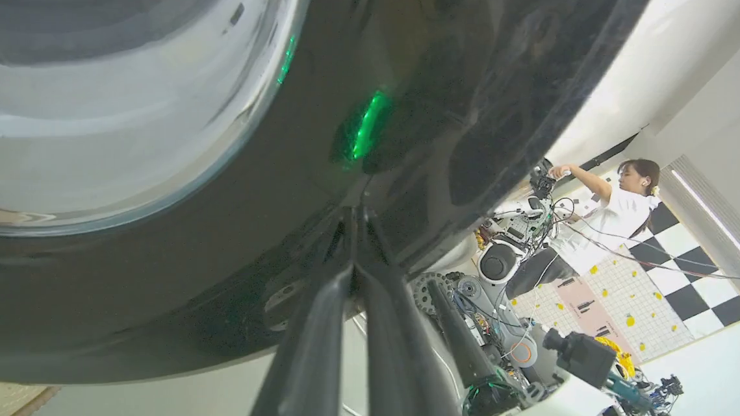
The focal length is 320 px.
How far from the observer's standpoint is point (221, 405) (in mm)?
573

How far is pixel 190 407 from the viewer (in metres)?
0.526

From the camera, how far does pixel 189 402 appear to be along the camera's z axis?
528 mm

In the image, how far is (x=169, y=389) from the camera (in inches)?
20.18

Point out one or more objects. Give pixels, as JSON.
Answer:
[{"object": "person", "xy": [616, 206]}]
